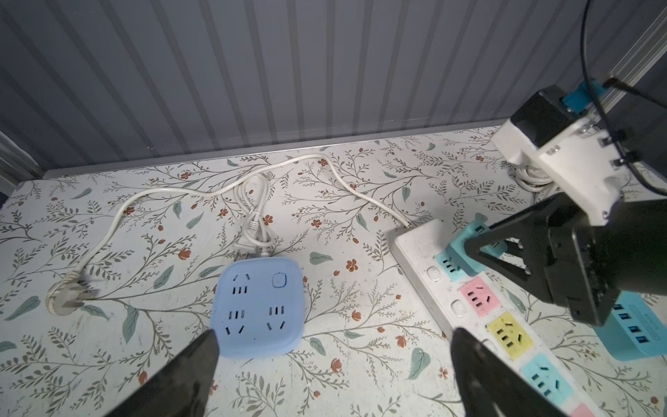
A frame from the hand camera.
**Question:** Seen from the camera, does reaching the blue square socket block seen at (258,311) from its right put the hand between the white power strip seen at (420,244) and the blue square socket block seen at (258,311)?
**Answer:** Yes.

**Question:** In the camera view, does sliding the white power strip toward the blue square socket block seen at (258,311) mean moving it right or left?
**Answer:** Left.

